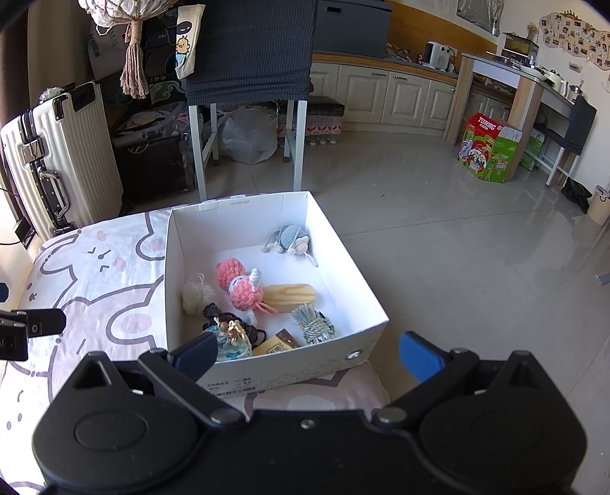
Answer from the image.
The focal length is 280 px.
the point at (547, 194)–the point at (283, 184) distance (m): 1.840
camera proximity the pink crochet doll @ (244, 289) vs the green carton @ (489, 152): pink crochet doll
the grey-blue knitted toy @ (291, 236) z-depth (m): 0.545
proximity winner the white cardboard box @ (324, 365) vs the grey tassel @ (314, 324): white cardboard box
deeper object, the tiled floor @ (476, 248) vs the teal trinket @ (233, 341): tiled floor
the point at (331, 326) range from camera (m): 0.416
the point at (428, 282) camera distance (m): 0.771
